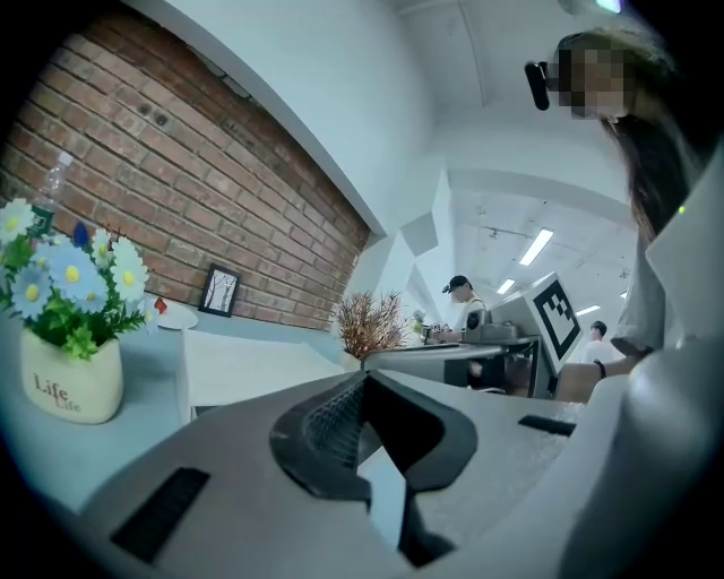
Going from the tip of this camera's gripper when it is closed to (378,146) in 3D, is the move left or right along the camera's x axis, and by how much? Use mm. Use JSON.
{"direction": "right", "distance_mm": 68}

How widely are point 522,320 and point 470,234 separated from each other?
368.3 cm

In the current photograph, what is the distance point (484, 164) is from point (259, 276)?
156.7 centimetres

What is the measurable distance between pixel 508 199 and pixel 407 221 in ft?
7.419

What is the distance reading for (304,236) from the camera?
70.7 cm

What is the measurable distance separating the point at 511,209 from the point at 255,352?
130.29 inches

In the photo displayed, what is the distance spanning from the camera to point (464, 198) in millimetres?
2279

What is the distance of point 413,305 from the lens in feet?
7.816

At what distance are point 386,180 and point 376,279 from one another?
0.569 m

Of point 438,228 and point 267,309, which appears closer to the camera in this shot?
point 267,309

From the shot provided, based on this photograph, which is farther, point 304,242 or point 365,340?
point 304,242

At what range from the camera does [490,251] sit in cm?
319.6

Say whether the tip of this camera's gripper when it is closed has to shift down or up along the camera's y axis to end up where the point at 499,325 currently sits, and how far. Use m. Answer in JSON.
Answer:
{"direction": "up", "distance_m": 0.022}

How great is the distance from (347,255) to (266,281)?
487 millimetres

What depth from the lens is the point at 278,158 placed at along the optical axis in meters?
0.504

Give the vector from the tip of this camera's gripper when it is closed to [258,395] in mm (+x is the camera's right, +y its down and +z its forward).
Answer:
(-128, 69, 49)

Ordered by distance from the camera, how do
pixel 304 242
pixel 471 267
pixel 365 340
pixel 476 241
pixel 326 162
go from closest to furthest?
pixel 365 340 → pixel 326 162 → pixel 304 242 → pixel 476 241 → pixel 471 267

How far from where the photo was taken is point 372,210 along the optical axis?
83.1 cm

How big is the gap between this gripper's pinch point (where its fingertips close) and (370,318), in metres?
0.296

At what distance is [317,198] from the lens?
0.698m

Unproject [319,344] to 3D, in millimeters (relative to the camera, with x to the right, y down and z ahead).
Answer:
(-185, 237, 693)

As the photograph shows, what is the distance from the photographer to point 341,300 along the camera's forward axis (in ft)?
3.358

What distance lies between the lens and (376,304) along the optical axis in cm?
41.0

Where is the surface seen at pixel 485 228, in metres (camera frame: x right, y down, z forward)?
(2.249, -1.097, 2.657)

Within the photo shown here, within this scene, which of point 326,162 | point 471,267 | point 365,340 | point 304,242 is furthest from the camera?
point 471,267

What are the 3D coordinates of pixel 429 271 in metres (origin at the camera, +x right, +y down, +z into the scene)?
(0.778, -0.196, 1.935)

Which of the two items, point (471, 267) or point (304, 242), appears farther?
point (471, 267)
